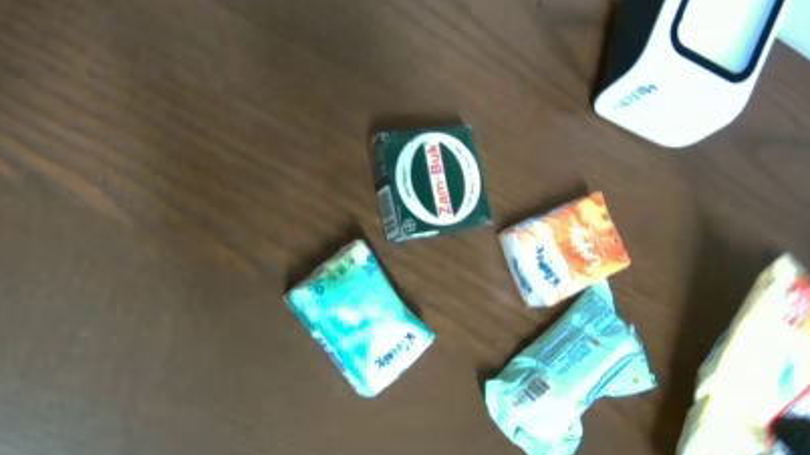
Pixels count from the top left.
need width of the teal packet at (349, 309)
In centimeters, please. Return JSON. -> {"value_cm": 5.0}
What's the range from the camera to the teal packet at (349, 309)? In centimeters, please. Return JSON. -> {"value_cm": 35.5}
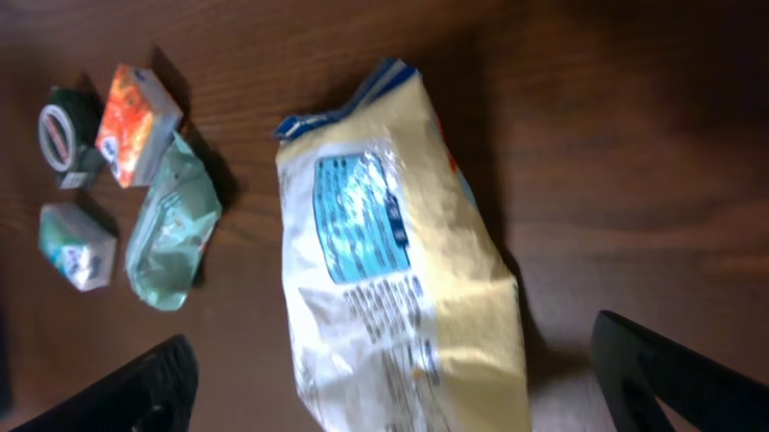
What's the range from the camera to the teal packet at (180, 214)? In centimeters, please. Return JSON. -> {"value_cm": 24.7}
